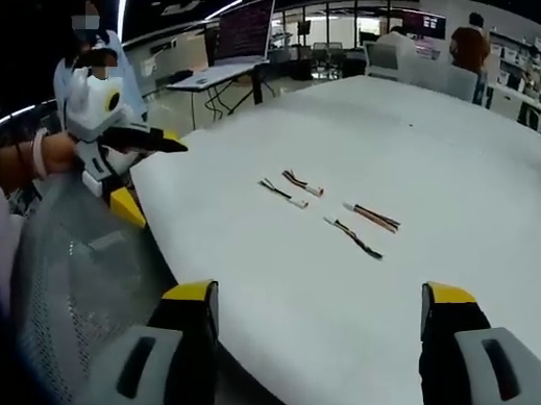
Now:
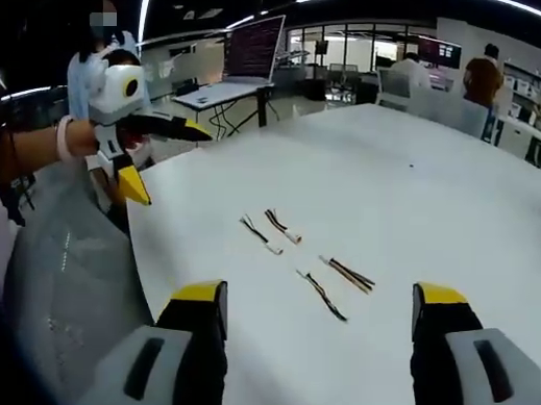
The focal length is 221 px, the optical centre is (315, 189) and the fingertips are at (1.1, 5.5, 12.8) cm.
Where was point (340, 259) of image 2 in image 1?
[364, 205]
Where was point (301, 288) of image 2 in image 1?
[331, 234]
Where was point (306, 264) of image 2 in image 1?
[333, 213]
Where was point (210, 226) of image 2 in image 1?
[228, 192]
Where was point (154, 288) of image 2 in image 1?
[179, 259]
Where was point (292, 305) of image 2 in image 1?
[326, 250]
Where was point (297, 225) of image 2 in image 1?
[315, 181]
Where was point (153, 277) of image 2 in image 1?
[176, 247]
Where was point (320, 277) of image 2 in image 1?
[348, 222]
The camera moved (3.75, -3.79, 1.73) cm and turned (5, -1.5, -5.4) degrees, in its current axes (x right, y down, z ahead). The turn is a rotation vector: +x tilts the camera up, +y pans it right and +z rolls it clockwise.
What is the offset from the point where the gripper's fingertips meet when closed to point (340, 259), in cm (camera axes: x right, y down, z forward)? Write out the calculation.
In image 1: (364, 205)
Lens distortion: too large to triangulate
Depth ≈ 28.4 cm
Right of the camera ≈ 3.3 cm
Down from the camera ≈ 9.4 cm
Offset = (right, down, depth) − fingertips = (3.3, 9.4, 28.4) − (1.1, 5.5, 12.8) = (2.2, 3.9, 15.6) cm
Between the fingers? no
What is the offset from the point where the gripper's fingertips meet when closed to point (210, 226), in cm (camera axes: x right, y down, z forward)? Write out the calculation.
In image 1: (228, 192)
Lens distortion: too large to triangulate
Depth ≈ 32.5 cm
Right of the camera ≈ -17.1 cm
Down from the camera ≈ 5.9 cm
Offset = (right, down, depth) − fingertips = (-17.1, 5.9, 32.5) − (1.1, 5.5, 12.8) = (-18.2, 0.4, 19.7) cm
Between the fingers? no
